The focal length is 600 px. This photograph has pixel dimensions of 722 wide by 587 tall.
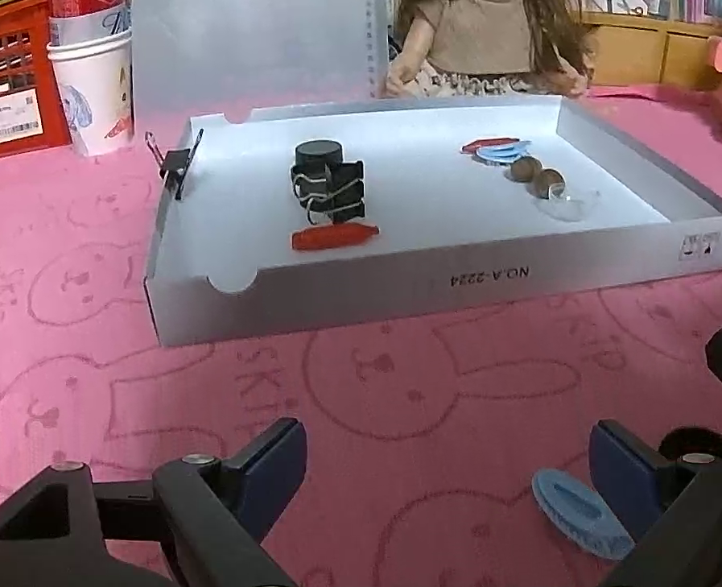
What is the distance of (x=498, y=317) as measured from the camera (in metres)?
0.261

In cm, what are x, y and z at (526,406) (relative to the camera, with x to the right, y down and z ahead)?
(6.1, 4.2, 21.6)

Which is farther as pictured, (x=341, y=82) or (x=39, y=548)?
(x=341, y=82)

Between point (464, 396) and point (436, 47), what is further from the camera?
point (436, 47)

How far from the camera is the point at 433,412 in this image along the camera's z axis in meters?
0.217

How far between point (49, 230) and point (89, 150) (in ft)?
0.465

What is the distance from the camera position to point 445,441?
0.672 feet

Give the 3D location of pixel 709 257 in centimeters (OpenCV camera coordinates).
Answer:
(18.3, -1.9, 28.0)

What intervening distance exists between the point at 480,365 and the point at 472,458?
0.048 metres

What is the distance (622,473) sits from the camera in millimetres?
107

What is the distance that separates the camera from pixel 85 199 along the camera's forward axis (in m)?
0.386

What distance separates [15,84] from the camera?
46.2 cm

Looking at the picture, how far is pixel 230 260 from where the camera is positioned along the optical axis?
30.5 centimetres

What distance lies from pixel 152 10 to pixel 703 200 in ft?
1.450

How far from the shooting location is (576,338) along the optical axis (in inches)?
9.71

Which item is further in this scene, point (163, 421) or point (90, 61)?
point (90, 61)

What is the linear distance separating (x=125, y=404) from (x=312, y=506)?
0.089 metres

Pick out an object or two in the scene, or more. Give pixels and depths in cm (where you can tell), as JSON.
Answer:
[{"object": "doll", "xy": [496, 2], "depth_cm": 46.6}, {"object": "white shallow box", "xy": [447, 280], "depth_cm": 25.6}, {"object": "black disc", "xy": [701, 442]}]
